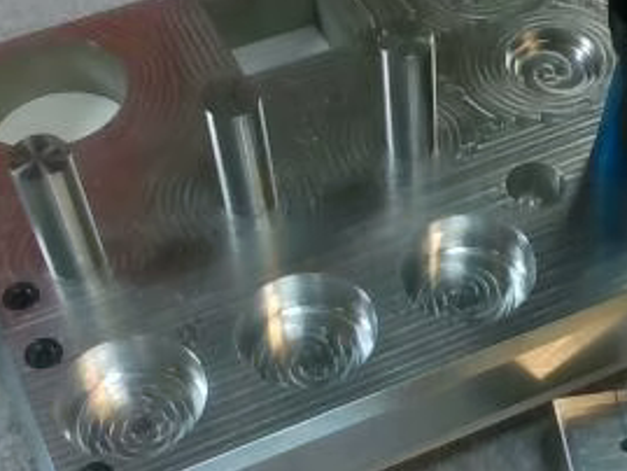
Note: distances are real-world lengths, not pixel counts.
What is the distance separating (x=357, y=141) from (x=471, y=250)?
0.06 meters

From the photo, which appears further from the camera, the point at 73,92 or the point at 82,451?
the point at 73,92

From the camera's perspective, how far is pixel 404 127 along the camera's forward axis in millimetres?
443

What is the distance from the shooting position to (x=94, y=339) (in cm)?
41.7

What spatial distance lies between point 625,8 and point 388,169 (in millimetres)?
121

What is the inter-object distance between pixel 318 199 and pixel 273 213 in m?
0.01

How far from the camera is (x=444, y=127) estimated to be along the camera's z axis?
1.507 feet

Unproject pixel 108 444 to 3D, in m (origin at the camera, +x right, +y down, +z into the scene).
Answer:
(-0.056, 0.057, 0.397)

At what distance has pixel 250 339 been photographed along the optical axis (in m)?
0.41

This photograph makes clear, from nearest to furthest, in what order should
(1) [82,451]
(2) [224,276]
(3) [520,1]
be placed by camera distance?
(1) [82,451] < (2) [224,276] < (3) [520,1]

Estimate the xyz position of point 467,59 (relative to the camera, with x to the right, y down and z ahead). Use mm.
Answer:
(51, -59, 478)

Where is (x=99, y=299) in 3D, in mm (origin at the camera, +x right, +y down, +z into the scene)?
(-62, 19, 426)

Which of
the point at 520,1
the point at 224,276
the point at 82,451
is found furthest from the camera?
the point at 520,1

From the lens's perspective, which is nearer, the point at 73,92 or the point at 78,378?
the point at 78,378

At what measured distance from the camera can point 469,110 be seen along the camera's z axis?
46.3cm

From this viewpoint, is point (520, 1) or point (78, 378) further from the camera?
point (520, 1)

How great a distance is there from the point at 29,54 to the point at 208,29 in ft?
0.19

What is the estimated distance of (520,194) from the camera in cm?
44.0

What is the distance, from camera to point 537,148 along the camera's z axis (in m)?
0.45

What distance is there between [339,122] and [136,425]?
0.12 m

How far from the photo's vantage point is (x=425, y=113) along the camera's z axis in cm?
44.2

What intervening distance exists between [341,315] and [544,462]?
8.5cm

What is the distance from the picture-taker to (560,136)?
1.486ft
